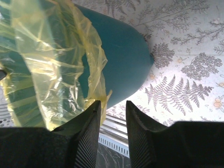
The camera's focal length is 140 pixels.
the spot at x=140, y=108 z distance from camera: 15.8in.
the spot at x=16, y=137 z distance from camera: 1.3in.
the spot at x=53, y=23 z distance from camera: 4.6in.
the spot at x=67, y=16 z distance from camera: 5.0in.
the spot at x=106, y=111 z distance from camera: 19.4in.
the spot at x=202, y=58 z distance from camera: 11.3in.
